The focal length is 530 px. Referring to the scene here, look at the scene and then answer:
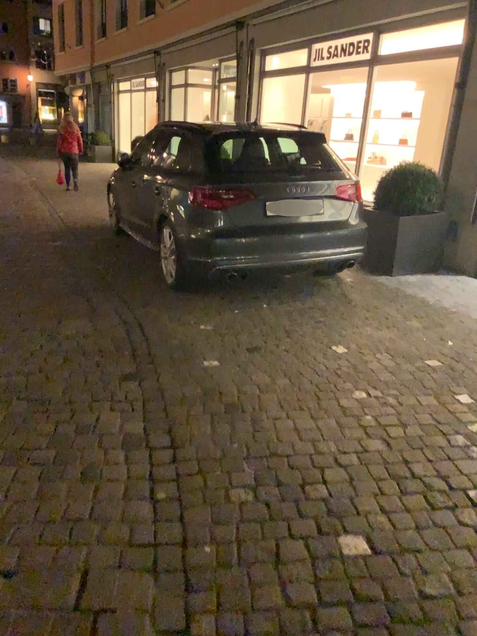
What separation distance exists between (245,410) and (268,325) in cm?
121

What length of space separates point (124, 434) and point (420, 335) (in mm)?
2232

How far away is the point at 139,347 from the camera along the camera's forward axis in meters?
3.38

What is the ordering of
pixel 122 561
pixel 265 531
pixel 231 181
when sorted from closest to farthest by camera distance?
pixel 122 561 → pixel 265 531 → pixel 231 181

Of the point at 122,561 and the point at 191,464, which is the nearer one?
the point at 122,561

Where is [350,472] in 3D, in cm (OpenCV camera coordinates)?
(47, 67, 220)

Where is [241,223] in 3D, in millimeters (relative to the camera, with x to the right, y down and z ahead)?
(26, -672, 4055)

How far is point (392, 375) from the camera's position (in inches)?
121

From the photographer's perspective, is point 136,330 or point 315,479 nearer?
point 315,479

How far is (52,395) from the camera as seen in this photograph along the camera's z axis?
2.72 m

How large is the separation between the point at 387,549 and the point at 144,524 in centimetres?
85

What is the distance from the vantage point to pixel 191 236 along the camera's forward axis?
4.11 m

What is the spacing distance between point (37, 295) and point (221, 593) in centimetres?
322

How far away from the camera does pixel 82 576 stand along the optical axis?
1.64 metres

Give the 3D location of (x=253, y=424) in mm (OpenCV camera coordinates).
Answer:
(77, 549, 2545)

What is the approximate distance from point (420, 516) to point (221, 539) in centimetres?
74

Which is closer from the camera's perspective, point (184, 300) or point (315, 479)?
point (315, 479)

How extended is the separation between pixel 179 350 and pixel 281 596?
193 centimetres

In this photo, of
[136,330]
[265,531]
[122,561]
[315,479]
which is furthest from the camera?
[136,330]

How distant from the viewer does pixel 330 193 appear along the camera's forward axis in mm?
4312

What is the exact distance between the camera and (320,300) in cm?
434

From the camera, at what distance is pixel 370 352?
11.1 ft

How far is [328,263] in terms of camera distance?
4359 millimetres
